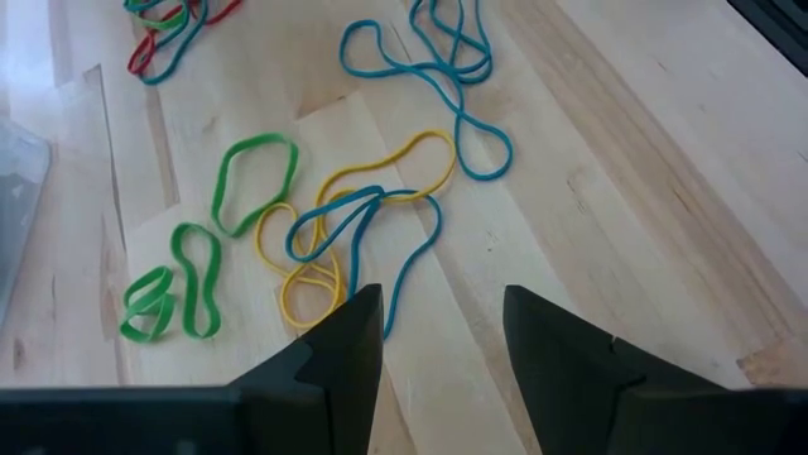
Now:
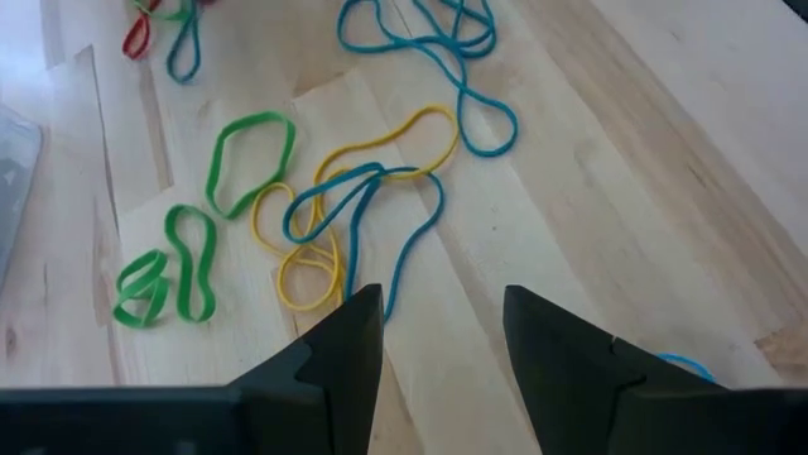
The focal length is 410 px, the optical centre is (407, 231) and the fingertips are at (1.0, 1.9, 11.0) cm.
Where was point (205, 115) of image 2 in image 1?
[210, 133]
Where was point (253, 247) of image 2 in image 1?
[256, 265]
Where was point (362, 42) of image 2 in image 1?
[364, 67]
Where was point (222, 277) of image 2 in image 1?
[227, 294]
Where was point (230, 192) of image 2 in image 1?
[234, 212]
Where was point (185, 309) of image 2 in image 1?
[190, 325]
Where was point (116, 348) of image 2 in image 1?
[123, 361]
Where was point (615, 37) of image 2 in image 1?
[606, 66]
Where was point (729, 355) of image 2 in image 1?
[712, 372]
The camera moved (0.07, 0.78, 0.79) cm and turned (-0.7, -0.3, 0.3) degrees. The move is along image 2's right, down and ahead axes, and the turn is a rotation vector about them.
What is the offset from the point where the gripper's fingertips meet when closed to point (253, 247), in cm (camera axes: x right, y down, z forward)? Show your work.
In image 1: (256, 265)
Lens distortion: small
Without the rotation = (256, 265) rotated by (0.7, 0.3, -0.3) degrees = (259, 261)
Disparity in y = 261 - 247 = 14 px
Pixels from centre = 261 - 231 = 30 px
Depth = (focal length × move down - pixels from centre × move ahead) / disparity = (410 × 0.78 - 30 × 0.79) / 14 = (319.8 - 23.7) / 14 = 296.1 / 14 = 21.2 cm
Right of the camera = (x - centre x) × depth / focal length = (253 - 407) × 21.2 / 410 = -8.0 cm
Down from the camera = (y - centre y) × depth / focal length = (247 - 231) × 21.2 / 410 = 0.8 cm
From the fingertips = (right, down, depth) - fingertips = (-8.0, 0.8, 21.2) - (1.0, 1.9, 11.0) = (-9.0, -1.1, 10.2) cm
If I closed now, would that point be between the fingertips? no
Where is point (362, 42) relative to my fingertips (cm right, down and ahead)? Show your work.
In image 1: (364, 67)
Lens distortion: small
Without the rotation = (364, 67) rotated by (0.7, 0.3, -0.3) degrees = (365, 61)
Disparity in y = 61 - 42 = 19 px
Pixels from centre = 61 - 231 = -170 px
Depth = (focal length × move down - pixels from centre × move ahead) / disparity = (410 × 0.78 - (-170) × 0.79) / 19 = (319.8 - (-134.3)) / 19 = 454.1 / 19 = 23.9 cm
Right of the camera = (x - centre x) × depth / focal length = (362 - 407) × 23.9 / 410 = -2.6 cm
Down from the camera = (y - centre y) × depth / focal length = (42 - 231) × 23.9 / 410 = -11.0 cm
From the fingertips = (right, down, depth) - fingertips = (-2.6, -11.0, 23.9) - (1.0, 1.9, 11.0) = (-3.6, -12.9, 12.9) cm
If I closed now, would that point be between the fingertips? no
